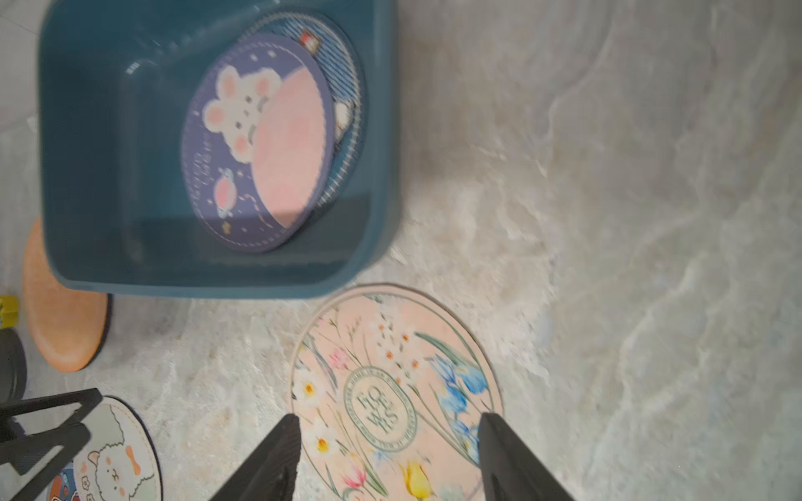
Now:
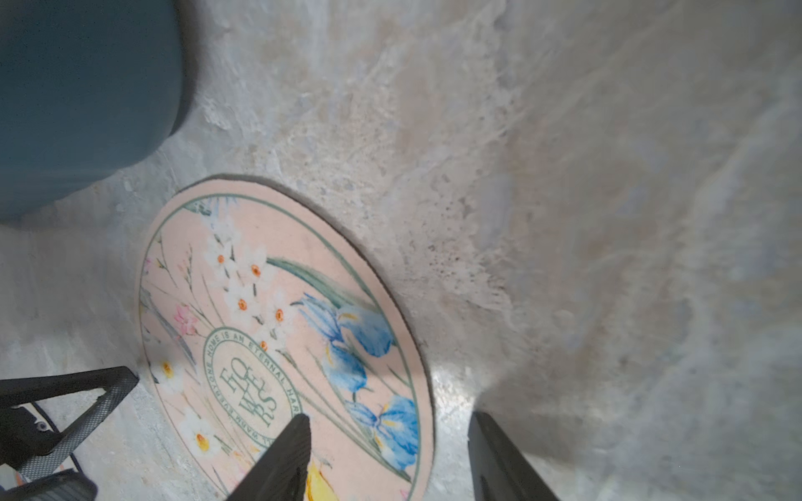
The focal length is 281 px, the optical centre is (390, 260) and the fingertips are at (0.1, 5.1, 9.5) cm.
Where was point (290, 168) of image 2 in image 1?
[439, 290]
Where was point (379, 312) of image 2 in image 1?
[480, 370]
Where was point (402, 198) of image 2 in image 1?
[499, 317]
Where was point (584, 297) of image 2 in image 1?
[581, 375]
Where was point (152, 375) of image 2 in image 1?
[292, 393]
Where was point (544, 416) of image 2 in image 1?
[561, 432]
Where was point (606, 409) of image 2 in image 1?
[590, 429]
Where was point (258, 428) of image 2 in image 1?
[378, 435]
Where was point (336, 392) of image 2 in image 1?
[444, 413]
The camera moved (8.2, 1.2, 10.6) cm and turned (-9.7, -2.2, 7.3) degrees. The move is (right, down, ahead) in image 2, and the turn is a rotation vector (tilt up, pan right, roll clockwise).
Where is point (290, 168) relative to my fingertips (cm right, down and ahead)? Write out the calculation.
Same point in image 1: (439, 290)
Lens distortion: small
Without the rotation = (439, 290) rotated by (9.7, 2.2, -7.3) degrees = (450, 235)
Shift in x = 450 - 290 = 160 px
Pixels from centre = 450 - 390 = 60 px
Depth = (focal length · move right - pixels from centre · move ahead) / shift = (281 · 8.2 - 60 · 10.6) / 160 = (2304.2 - 636) / 160 = 1668.2 / 160 = 10.4 cm
Right of the camera ≈ -3.7 cm
Down from the camera ≈ -3.2 cm
Offset = (right, down, depth) - fingertips = (-3.7, -3.2, 10.4) - (0.1, 5.1, 9.5) = (-3.8, -8.3, 0.9) cm
Between the fingers? no
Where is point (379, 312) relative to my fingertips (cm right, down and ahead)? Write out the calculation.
Same point in image 1: (480, 370)
Lens distortion: small
Without the rotation = (480, 370) rotated by (9.7, 2.2, -7.3) degrees = (497, 307)
Shift in x = 497 - 379 = 118 px
Pixels from centre = 497 - 390 = 107 px
Depth = (focal length · move right - pixels from centre · move ahead) / shift = (281 · 8.2 - 107 · 10.6) / 118 = (2304.2 - 1134.2) / 118 = 1170 / 118 = 9.9 cm
Right of the camera = (x - centre x) · depth / focal length = (379 - 390) · 9.9 / 281 = -0.4 cm
Down from the camera = (y - centre y) · depth / focal length = (312 - 260) · 9.9 / 281 = 1.8 cm
Offset = (right, down, depth) - fingertips = (-0.4, 1.8, 9.9) - (0.1, 5.1, 9.5) = (-0.5, -3.3, 0.4) cm
Between the fingers? no
